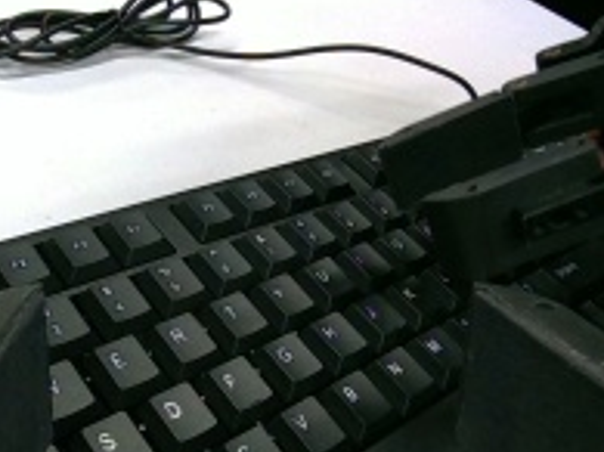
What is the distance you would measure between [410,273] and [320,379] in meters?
0.066

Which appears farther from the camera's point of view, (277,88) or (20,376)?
(277,88)

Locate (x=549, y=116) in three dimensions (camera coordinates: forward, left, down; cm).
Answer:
(20.6, -6.9, -3.1)

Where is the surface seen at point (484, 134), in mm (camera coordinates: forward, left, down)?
(206, -52, -26)

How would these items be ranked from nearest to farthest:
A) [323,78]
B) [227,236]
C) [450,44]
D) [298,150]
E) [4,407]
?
[4,407] → [227,236] → [298,150] → [323,78] → [450,44]

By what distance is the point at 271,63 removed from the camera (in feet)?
1.210

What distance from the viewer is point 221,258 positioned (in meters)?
0.205

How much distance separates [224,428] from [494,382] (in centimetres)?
9.1

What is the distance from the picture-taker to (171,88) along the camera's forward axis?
12.57 inches

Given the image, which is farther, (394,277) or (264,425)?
(394,277)

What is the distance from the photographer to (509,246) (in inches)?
6.90

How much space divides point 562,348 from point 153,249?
0.141 m

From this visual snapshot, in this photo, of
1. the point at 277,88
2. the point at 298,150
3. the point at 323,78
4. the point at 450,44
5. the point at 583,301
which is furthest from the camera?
the point at 450,44

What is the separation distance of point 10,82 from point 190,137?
82mm

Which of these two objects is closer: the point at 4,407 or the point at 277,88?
the point at 4,407

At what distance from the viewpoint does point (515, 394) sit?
8.8cm

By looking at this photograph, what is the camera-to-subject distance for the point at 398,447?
17.8cm

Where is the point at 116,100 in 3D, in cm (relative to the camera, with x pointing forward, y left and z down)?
(29.6, 8.3, -5.6)

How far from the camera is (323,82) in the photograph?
1.221ft

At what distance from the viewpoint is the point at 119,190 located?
24.9 cm

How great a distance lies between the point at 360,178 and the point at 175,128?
8.4 centimetres

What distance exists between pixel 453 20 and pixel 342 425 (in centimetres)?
39.3

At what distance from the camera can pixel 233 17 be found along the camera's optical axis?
0.401 metres
